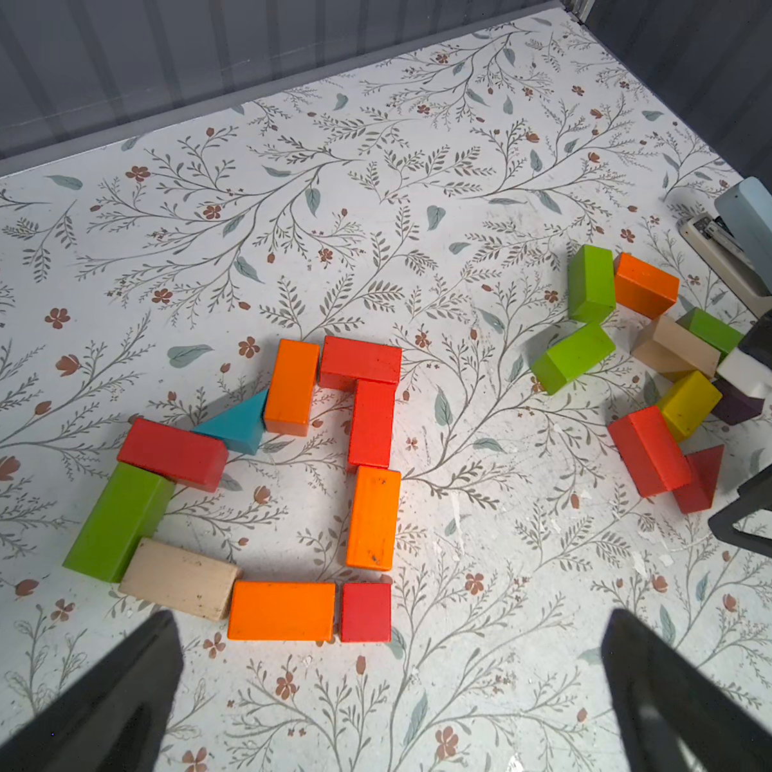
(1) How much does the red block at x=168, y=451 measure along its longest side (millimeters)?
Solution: Approximately 63 mm.
